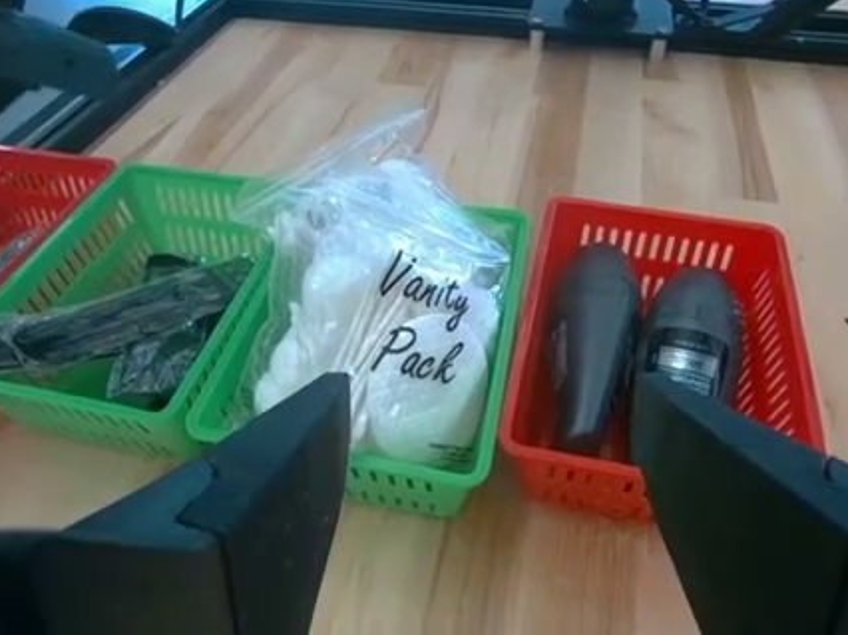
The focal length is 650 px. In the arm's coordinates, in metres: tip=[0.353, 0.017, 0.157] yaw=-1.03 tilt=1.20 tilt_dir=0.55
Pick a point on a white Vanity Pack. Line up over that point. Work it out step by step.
White Vanity Pack: at (399, 349)
Spot straight below the gripper: below the picture
Gap right in the picture ≈ -0.030 m
Gap up in the picture ≈ 0.090 m
Picture right, in the arm's axes = (cos(yaw), sin(yaw)) = (cos(-1.03), sin(-1.03)) = (0.515, -0.857)
Picture up, in the arm's axes = (-sin(yaw), cos(yaw)) = (0.857, 0.515)
Move = gap right · picture right + gap up · picture up = -0.030 · (0.515, -0.857) + 0.090 · (0.857, 0.515) = (0.062, 0.072) m
New position = tip + move = (0.353, 0.017) + (0.062, 0.072) = (0.415, 0.089) m
Length of the move = √(0.062² + 0.072²) = 0.095 m
Lined up already (within 0.02 m)? 0.095 ≥ 0.02, so no
